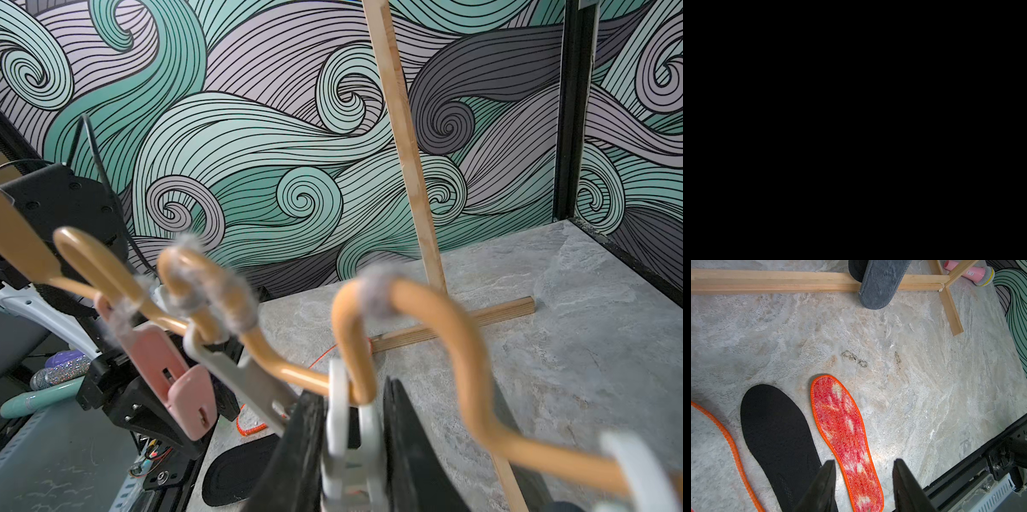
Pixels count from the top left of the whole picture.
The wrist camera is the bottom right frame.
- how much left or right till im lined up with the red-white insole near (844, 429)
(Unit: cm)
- left 3.3 centimetres
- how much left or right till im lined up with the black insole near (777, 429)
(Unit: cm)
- left 12.8 centimetres
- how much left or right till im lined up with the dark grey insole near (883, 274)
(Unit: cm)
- right 3.3 centimetres
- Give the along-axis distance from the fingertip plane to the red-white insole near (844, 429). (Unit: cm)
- 13.2 centimetres
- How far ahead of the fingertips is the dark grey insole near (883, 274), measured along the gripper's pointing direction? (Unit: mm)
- 224 millimetres
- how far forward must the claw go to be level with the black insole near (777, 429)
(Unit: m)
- 0.106 metres
